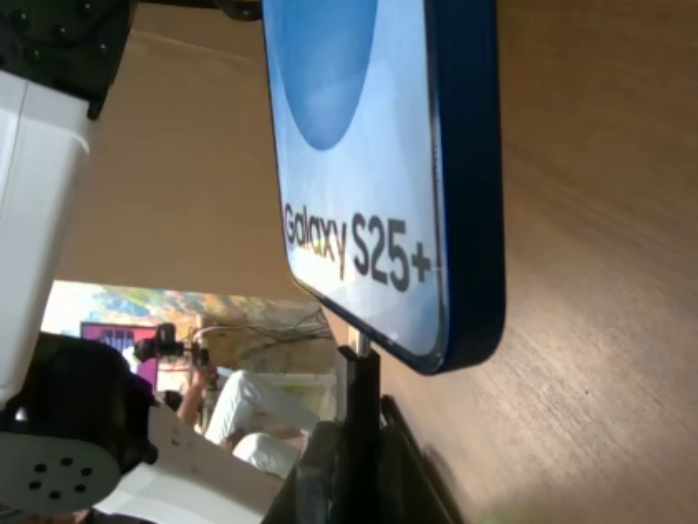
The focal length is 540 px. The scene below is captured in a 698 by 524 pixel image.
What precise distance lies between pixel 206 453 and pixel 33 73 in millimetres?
284

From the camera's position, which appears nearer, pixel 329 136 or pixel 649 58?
pixel 329 136

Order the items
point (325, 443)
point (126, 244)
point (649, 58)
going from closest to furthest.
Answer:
point (325, 443), point (649, 58), point (126, 244)

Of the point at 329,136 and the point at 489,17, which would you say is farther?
the point at 329,136

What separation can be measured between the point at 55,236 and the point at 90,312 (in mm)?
2646

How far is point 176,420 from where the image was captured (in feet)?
1.311

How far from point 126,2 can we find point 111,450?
243 millimetres

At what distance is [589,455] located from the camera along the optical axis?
38.5cm

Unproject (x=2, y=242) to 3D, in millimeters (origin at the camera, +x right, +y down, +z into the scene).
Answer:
(-162, -9, 257)

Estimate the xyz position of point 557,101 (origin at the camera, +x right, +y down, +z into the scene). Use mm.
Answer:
(178, -136, 447)

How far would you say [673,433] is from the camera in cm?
32.5

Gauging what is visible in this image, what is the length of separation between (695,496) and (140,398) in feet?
1.167

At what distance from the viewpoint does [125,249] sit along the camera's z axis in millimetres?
873

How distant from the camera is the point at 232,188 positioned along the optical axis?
34.78 inches

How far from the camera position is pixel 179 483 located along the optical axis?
1.214ft

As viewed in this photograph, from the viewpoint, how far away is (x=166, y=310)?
2778 mm

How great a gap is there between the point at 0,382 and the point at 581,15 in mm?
478

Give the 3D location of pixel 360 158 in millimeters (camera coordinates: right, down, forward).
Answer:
(2, -14, 73)

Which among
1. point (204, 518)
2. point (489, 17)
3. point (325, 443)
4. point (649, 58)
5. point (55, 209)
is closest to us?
point (489, 17)

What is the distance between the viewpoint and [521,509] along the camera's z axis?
450 millimetres

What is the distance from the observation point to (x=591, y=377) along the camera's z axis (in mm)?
389

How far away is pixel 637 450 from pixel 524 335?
0.439 feet

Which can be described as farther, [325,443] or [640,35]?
[640,35]
